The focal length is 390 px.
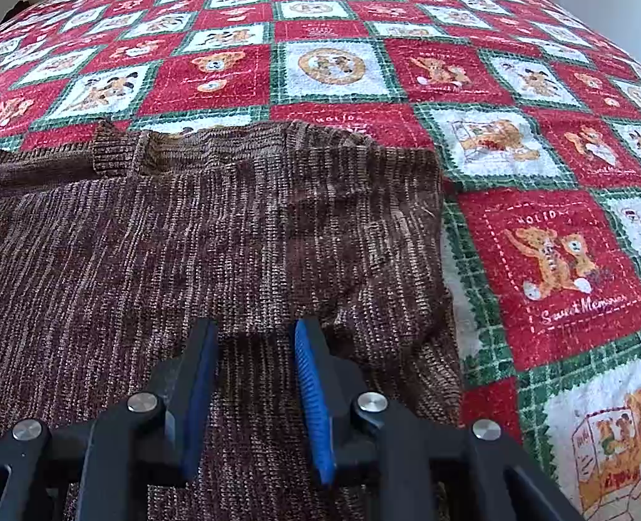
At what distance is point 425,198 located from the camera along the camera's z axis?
15.8 cm

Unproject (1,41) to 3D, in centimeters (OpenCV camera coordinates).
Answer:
(-62.9, -44.3, 48.2)

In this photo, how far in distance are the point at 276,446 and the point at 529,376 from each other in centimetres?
8.6

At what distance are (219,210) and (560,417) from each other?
0.15 metres

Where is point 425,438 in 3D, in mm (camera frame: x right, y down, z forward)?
(23, 37, 73)

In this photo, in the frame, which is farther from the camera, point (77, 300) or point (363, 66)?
point (363, 66)

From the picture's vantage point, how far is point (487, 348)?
0.12 m

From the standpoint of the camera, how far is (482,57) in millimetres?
296

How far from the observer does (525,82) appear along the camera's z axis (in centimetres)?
26.9

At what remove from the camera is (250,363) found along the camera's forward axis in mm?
111

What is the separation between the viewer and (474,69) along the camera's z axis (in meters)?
0.27

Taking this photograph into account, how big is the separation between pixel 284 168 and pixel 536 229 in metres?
0.12

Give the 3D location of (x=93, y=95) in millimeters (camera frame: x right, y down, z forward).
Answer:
(-174, -129, 243)

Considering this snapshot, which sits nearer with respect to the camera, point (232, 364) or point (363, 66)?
point (232, 364)

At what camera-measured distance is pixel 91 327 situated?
0.380 ft

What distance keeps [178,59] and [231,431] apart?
288mm

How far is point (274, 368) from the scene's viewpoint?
0.11 metres

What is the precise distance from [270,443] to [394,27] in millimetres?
381

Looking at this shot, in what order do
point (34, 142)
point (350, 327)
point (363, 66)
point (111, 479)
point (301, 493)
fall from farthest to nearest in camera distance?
1. point (363, 66)
2. point (34, 142)
3. point (350, 327)
4. point (301, 493)
5. point (111, 479)

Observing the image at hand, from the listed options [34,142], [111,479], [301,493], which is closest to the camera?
[111,479]

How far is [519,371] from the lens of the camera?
0.12 m

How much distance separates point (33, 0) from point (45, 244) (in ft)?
6.06

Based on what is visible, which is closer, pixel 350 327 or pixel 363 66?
pixel 350 327
